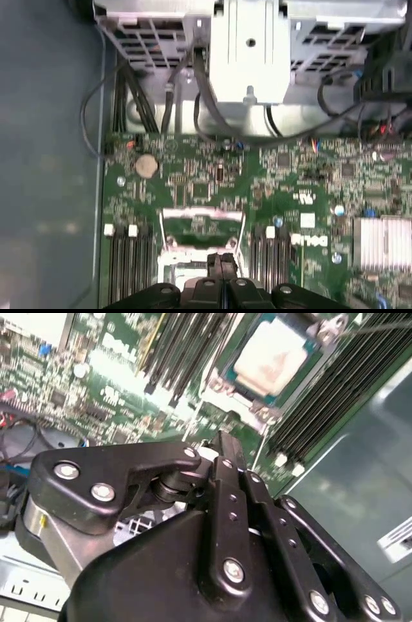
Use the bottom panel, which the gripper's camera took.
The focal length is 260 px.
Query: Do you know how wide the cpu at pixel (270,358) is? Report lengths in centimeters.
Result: 4.3 cm.
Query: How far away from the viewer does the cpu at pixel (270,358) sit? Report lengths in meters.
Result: 0.186 m.
